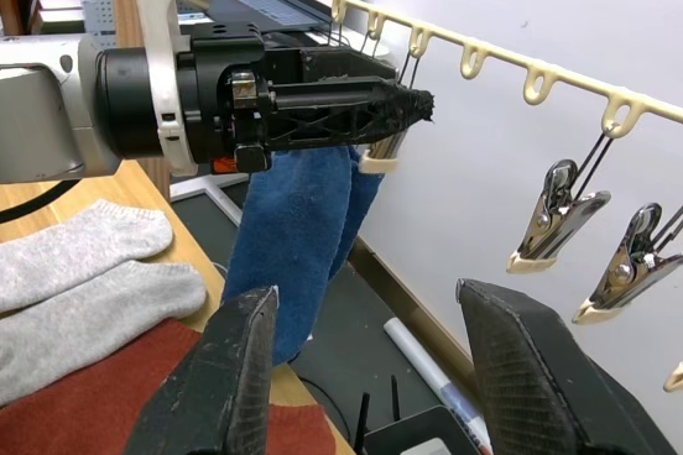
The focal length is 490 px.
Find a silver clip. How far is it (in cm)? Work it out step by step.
Position in the image: (637, 267)
Endpoints: (627, 226), (662, 277)
Size in pixels = √((662 - 627)² + (277 - 226)²) = 62 px
Actual size ≈ 2.4 cm
Distance = focal length · actual size / size in pixels = 490 · 2.4 / 62 = 19.0 cm
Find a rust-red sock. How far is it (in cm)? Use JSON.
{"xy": [301, 445], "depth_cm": 30.8}
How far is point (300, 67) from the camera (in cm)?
24.4
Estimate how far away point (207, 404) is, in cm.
6.5
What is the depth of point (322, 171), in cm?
28.9
